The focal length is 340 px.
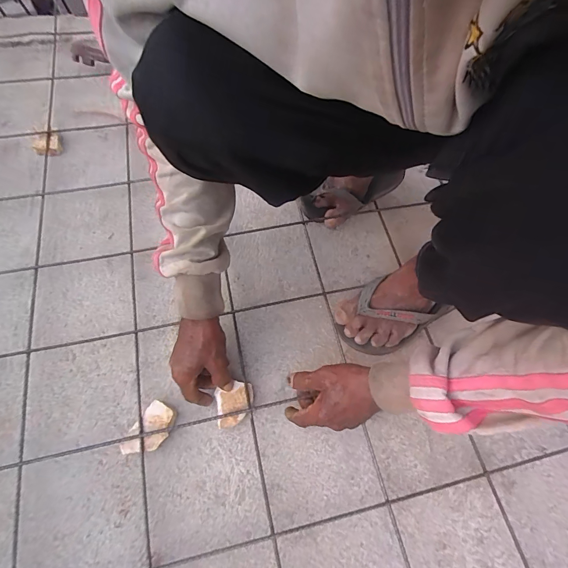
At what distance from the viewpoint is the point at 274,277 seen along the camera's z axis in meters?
0.600

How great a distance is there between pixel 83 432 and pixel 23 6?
1218 millimetres

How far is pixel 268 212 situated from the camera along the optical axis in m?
0.648

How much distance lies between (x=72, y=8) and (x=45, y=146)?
2.174 feet

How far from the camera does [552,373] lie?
25.1 centimetres

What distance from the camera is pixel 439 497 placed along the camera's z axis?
47.0 cm

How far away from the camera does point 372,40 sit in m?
0.163

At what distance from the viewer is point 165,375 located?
1.702 feet

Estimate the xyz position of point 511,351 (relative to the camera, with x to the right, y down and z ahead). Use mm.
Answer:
(188, 56, 282)

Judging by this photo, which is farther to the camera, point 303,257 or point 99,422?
point 303,257

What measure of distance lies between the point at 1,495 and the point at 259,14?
61.3cm

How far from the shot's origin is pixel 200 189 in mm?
392

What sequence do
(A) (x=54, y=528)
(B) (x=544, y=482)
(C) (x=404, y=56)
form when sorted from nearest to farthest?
(C) (x=404, y=56)
(A) (x=54, y=528)
(B) (x=544, y=482)

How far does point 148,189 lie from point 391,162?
45.1 centimetres

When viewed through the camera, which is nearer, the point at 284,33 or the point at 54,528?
the point at 284,33

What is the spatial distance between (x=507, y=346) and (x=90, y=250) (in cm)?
62.4

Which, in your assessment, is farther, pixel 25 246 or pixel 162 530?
pixel 25 246

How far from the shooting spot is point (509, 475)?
490 mm

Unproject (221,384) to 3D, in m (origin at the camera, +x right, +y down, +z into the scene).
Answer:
(-0.086, 0.139, 0.473)

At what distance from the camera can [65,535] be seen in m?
0.431

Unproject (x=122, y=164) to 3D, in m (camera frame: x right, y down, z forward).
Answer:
(-0.323, -0.239, 0.682)

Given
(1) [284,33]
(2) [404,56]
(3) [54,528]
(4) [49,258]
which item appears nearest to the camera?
(2) [404,56]

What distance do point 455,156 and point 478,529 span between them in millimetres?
497
